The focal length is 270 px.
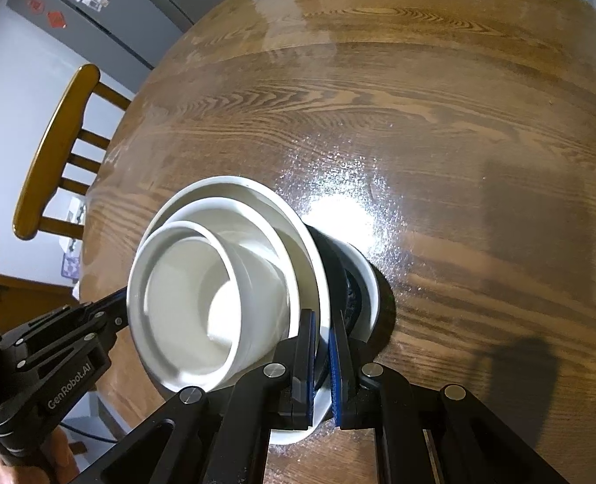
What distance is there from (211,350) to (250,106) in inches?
8.87

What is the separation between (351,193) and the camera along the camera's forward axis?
18.4 centimetres

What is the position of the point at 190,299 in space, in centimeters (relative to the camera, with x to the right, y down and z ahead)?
(-6.4, 3.4, 14.9)

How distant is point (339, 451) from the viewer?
0.14 meters

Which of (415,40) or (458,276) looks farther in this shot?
(415,40)

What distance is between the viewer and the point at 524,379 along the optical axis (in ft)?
0.36

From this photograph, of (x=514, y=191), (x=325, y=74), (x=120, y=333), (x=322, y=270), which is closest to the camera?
(x=322, y=270)

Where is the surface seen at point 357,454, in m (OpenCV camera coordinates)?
(0.038, 0.146, 0.140)

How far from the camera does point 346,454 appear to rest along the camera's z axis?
14.3 cm

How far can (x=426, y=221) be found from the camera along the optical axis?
159 millimetres

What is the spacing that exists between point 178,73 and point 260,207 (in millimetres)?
375

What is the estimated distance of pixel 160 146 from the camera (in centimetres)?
30.1

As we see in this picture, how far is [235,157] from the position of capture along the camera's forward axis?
23.7 cm

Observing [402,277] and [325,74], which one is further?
[325,74]

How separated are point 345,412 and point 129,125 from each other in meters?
0.50

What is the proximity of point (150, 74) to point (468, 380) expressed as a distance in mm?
649

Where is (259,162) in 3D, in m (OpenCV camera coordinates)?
(-0.034, -0.068, 0.224)

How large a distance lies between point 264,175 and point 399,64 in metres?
0.16

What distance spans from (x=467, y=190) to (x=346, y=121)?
0.11m

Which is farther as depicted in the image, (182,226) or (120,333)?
(120,333)

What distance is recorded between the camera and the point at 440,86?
17.3 centimetres

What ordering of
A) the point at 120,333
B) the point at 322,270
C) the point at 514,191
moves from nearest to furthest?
the point at 322,270 < the point at 514,191 < the point at 120,333

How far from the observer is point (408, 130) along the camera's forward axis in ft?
0.58
